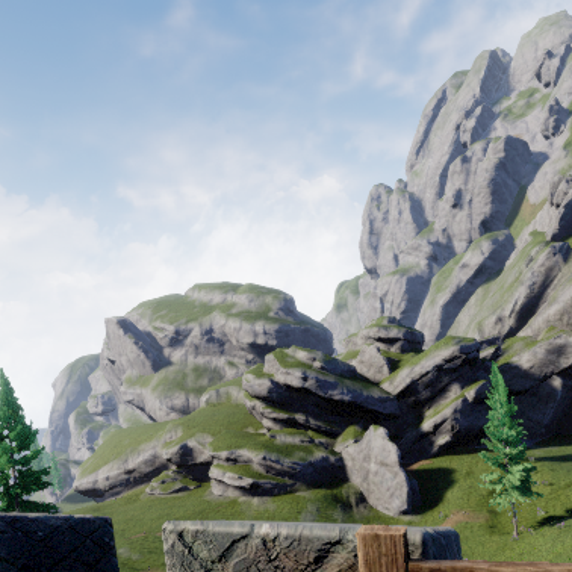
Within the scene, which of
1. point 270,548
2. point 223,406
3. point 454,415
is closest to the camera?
point 270,548

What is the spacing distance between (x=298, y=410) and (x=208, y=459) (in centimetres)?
1309

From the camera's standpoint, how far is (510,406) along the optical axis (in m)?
48.4

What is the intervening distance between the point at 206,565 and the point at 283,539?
18.3 inches

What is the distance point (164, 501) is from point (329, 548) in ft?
183

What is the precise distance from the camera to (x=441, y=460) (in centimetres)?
5256

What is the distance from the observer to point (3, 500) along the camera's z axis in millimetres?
29478

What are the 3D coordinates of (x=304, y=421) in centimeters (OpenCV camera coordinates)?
(215, 1639, 5597)

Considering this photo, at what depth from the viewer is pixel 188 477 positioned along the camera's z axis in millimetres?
57047

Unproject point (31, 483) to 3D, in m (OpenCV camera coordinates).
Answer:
(-17.52, 13.57, 30.56)

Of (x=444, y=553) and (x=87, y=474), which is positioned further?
(x=87, y=474)

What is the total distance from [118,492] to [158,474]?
6130 mm

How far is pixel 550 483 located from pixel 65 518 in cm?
4931

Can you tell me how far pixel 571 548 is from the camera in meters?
28.7

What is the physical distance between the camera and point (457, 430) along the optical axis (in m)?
53.9

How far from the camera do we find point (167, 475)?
56.1 metres

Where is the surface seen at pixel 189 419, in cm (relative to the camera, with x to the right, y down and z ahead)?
(-1329, 1863, 6371)

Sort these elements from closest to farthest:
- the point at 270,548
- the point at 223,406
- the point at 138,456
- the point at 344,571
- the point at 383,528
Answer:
the point at 383,528
the point at 344,571
the point at 270,548
the point at 138,456
the point at 223,406

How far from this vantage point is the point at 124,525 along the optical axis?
44049 millimetres

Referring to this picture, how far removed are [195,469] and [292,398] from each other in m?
15.9

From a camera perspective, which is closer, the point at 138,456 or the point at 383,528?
the point at 383,528

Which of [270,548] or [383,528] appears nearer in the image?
[383,528]

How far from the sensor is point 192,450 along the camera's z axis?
58.4 m
